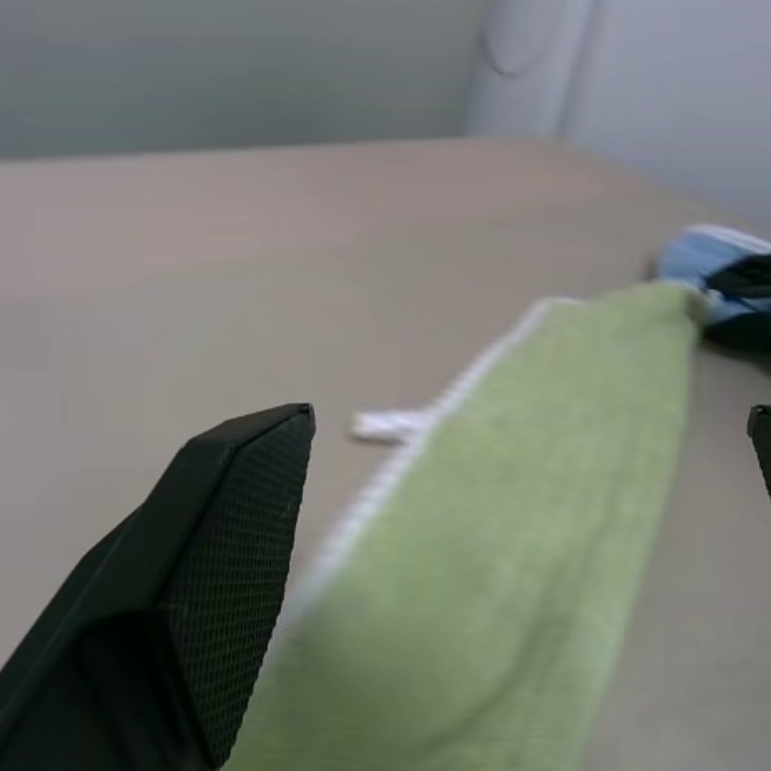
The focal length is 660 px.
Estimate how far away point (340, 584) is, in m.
0.22
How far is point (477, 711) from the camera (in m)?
0.19
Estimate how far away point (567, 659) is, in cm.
21.3
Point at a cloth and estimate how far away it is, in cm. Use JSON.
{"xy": [450, 638], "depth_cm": 20.8}
